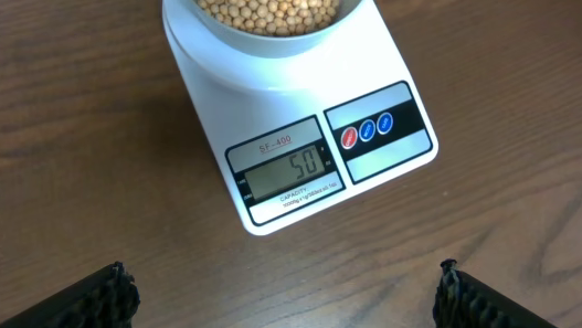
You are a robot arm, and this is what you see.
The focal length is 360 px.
Input: What's the camera's distance to pixel (255, 17)? Answer in metres. Tell me briefly.
Output: Estimated at 0.222 m.
Input: Compute the depth of pixel (531, 69) in camera coordinates. Answer in metres. Answer in a sentence.
Output: The depth is 0.302 m.
Input: distance camera pixel (172, 278)
Answer in metres. Answer in a sentence.
Output: That's 0.235 m.
Input: Report the point-to-point distance between pixel (531, 69) and pixel (318, 126). Answer in metres. Answer in a sentence.
Output: My estimate is 0.201 m.
Input: Say the depth of pixel (286, 203). Answer in metres. Answer in a sentence.
Output: That's 0.238 m.
Input: Tell me how far into the scene pixel (190, 35) sits, measured from the camera. Answer in metres. Answer in a sentence.
Output: Pixel (190, 35) sits about 0.226 m away.
